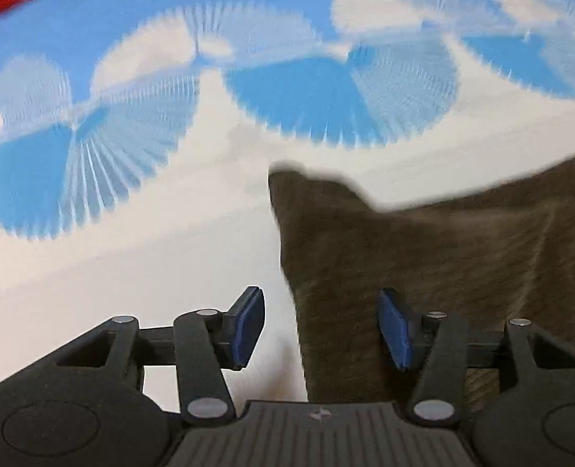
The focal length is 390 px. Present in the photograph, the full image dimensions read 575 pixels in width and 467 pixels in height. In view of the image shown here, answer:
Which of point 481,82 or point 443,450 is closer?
point 443,450

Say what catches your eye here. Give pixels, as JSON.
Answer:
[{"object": "pants", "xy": [478, 271]}]

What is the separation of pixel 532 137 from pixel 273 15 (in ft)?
1.16

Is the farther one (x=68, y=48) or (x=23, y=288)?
(x=68, y=48)

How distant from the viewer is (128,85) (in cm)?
38.9

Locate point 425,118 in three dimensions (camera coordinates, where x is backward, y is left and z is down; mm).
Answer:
(-352, -136, -113)

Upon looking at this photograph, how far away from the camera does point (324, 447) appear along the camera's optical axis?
5.4cm

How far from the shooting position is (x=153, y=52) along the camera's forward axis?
1.372 ft

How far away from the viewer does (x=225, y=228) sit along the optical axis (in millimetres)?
300

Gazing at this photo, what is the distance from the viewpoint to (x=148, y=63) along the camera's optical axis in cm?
40.8

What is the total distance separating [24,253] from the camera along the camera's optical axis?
0.29 metres

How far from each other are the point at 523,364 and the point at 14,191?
426 millimetres

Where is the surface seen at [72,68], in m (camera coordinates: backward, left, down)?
(-0.414, 0.289, -0.207)

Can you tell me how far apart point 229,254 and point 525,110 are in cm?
35.5

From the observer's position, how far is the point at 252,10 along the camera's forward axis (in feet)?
1.50

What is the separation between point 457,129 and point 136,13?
472 mm

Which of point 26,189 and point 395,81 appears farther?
point 395,81

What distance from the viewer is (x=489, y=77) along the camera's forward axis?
38.5 cm
